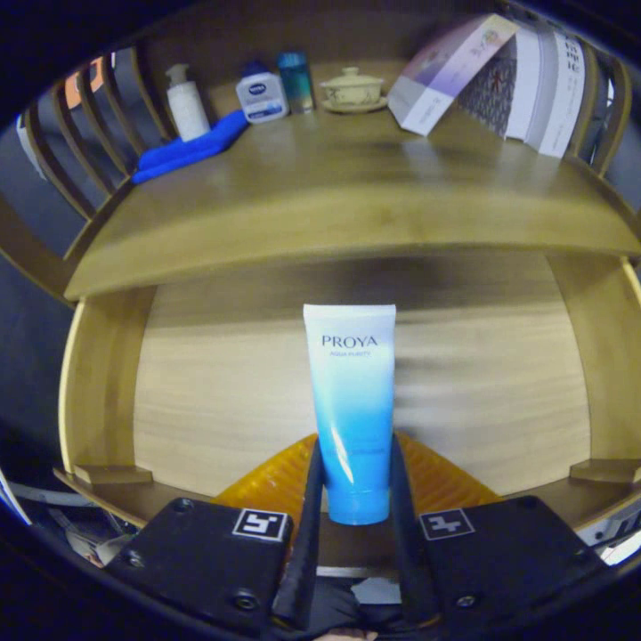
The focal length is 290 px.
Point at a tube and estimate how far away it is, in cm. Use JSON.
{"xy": [350, 330], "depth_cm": 10.4}
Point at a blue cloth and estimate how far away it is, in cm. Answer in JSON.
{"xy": [164, 158], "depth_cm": 22.2}
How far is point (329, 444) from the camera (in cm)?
11.0
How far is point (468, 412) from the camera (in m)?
0.212
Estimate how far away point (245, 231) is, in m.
0.170
